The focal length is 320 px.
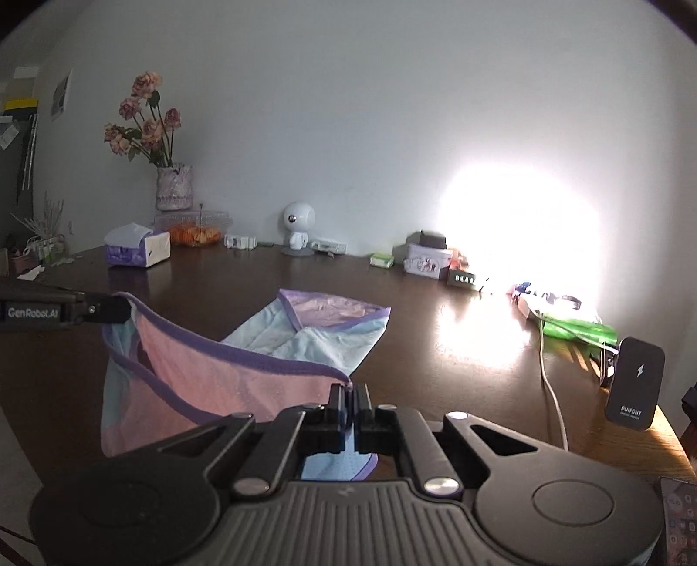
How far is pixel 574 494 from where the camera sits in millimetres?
46

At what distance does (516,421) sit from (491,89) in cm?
72.3

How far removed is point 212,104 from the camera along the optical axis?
83.8 centimetres

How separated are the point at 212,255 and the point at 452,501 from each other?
2.615 ft

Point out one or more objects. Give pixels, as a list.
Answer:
- white cable [547, 384]

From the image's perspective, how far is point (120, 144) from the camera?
0.74 m

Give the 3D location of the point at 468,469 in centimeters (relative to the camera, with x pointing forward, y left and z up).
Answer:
(6.6, -2.8, -3.6)

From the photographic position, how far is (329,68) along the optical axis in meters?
0.69

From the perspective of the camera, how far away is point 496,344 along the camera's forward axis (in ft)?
1.40

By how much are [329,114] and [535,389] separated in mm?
787

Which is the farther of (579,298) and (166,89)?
(166,89)

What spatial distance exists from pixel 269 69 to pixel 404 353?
901mm

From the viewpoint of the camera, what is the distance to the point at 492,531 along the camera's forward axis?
1.70 inches

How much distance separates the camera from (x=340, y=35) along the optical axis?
2.084ft

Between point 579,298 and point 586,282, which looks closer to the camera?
point 579,298

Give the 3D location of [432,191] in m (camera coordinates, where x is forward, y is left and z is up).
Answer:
(0.724, -0.205, 0.297)

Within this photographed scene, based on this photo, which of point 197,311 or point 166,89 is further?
point 166,89

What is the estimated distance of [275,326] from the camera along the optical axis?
41.4 centimetres
